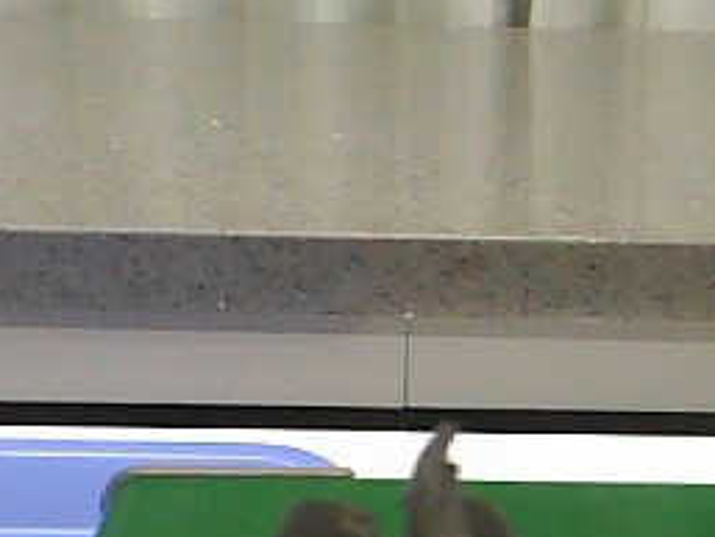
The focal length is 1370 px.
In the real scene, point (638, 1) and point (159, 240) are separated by 559 mm, point to point.
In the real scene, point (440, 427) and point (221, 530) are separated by 220 mm, point to point.
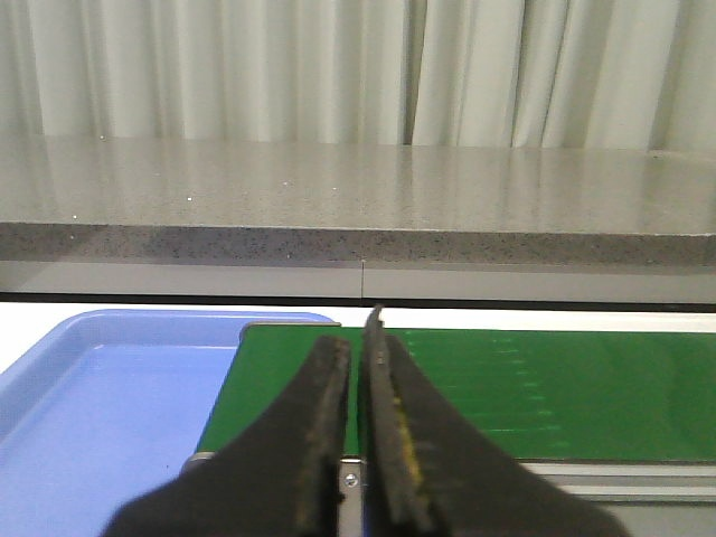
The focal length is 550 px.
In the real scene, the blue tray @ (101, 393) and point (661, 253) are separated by 562 mm, point to point.
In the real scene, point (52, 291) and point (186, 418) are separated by 303 mm, point to point.
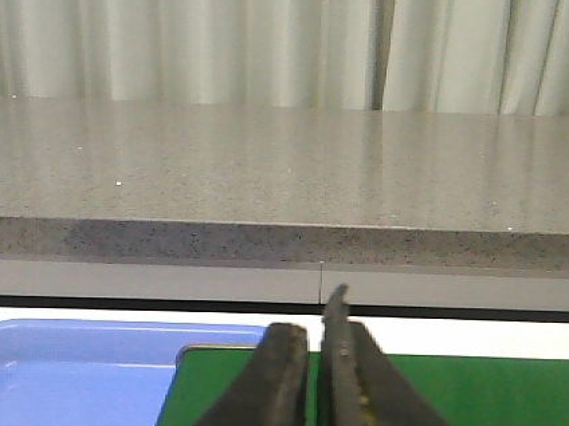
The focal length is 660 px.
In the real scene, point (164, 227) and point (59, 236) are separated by 98 mm, point to point.
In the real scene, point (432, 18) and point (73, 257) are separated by 693 mm, point to point.
